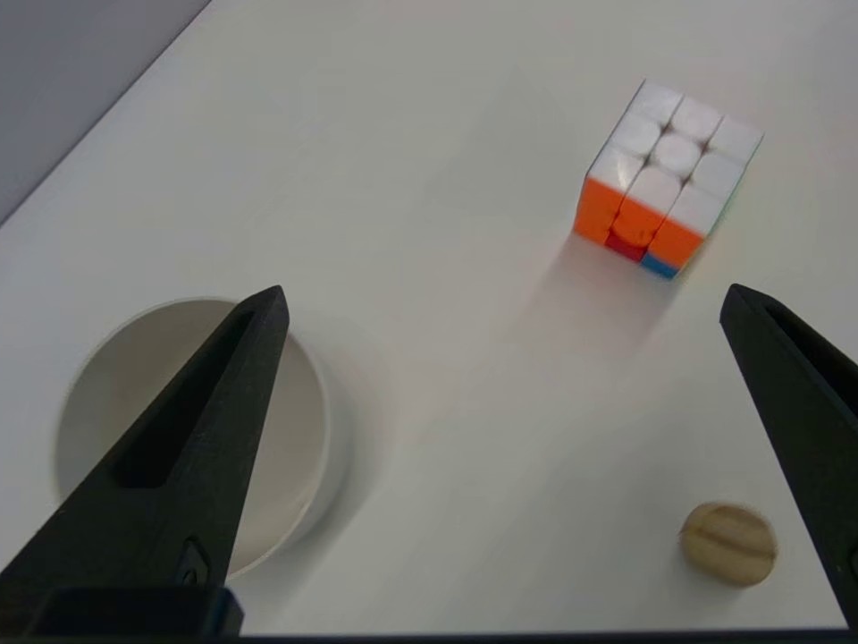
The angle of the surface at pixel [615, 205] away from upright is 2°.
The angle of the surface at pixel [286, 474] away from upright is 88°.
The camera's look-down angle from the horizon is 72°.
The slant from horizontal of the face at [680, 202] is 1°.
